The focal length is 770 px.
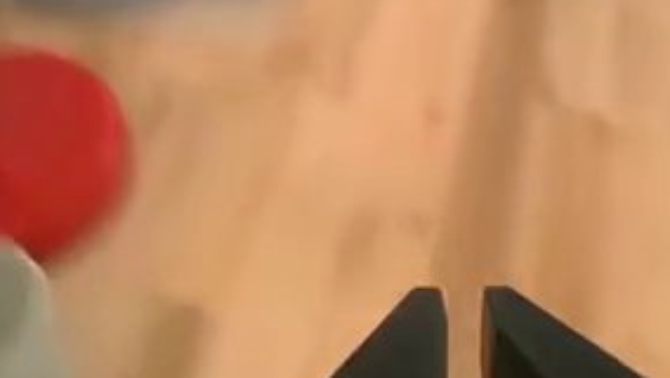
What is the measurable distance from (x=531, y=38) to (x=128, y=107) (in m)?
0.252

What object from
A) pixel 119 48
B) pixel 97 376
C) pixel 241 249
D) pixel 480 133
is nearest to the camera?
pixel 97 376

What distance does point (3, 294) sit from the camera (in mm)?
323

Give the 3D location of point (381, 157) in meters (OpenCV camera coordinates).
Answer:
(0.026, -0.018, 0.426)

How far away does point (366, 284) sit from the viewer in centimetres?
37.5

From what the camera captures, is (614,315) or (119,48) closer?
(614,315)

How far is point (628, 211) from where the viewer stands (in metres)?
0.398

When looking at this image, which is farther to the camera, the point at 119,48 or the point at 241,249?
the point at 119,48

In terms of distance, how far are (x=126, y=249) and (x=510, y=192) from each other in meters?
0.202

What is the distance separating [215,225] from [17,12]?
0.713ft

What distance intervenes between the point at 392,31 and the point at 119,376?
0.872 feet

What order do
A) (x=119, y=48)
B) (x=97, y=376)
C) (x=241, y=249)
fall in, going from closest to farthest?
(x=97, y=376)
(x=241, y=249)
(x=119, y=48)

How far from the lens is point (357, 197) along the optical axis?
408mm

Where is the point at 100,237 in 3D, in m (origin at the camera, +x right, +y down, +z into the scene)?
(-0.118, 0.024, 0.397)

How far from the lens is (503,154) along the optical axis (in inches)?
16.72

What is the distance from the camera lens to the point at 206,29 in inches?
19.34

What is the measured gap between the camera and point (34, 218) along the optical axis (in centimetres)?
37.9

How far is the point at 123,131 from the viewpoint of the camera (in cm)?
41.7

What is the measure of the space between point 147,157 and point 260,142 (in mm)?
62

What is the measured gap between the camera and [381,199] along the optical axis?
0.407m

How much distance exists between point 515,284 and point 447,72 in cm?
15.2

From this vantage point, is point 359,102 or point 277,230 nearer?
point 277,230

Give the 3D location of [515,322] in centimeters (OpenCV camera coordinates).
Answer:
(2.2, 1.6, 9.2)
